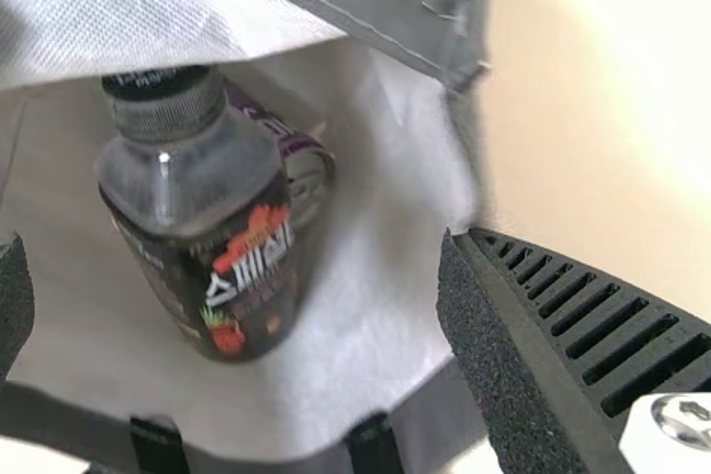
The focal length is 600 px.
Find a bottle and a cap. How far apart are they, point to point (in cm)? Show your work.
Bottle: at (191, 173), depth: about 21.7 cm
Cap: at (161, 105), depth: about 20.1 cm
Difference across the image: about 2.3 cm
Depth difference = 21.7 - 20.1 = 1.6 cm
Straight-line distance = sqrt(difference across the image^2 + depth difference^2) = sqrt(2.3^2 + 1.6^2) = 2.8 cm
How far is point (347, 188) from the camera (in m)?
0.330
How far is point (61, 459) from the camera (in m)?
0.325
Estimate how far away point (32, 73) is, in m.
0.161
